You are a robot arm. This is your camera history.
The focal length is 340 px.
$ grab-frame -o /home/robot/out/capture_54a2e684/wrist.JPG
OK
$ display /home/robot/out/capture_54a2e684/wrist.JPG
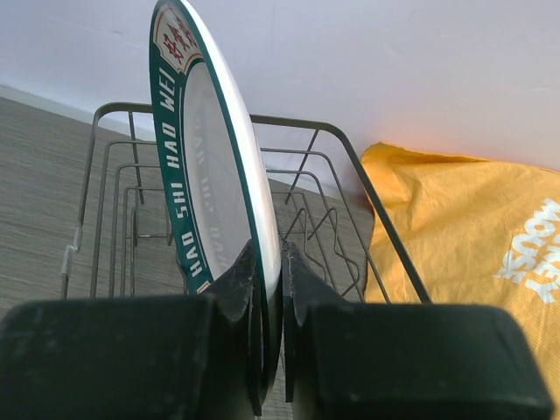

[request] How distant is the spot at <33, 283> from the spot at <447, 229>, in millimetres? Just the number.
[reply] 419
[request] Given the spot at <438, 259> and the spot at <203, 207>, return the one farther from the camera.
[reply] spot at <438, 259>
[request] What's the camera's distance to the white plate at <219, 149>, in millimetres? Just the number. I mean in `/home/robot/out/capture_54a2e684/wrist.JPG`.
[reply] 209
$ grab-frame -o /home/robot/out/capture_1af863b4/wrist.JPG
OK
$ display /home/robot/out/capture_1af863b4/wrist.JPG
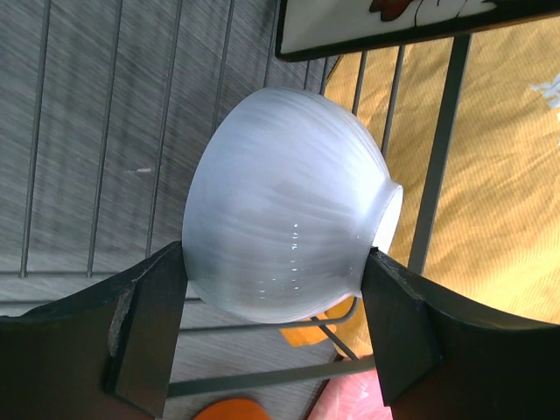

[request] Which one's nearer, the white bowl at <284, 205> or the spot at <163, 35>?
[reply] white bowl at <284, 205>
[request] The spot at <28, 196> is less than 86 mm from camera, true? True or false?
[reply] false
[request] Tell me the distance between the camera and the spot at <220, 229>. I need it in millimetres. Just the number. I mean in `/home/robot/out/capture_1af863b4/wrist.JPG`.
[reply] 121
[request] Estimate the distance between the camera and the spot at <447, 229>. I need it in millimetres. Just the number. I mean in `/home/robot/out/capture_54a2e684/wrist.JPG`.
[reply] 391
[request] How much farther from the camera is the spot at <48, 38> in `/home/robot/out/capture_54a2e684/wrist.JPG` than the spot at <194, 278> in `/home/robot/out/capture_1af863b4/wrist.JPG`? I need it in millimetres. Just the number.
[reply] 259
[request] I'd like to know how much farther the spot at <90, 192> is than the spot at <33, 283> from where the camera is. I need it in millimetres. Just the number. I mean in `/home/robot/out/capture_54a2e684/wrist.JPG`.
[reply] 72
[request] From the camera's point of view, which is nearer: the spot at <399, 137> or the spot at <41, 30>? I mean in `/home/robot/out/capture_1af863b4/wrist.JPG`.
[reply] spot at <41, 30>
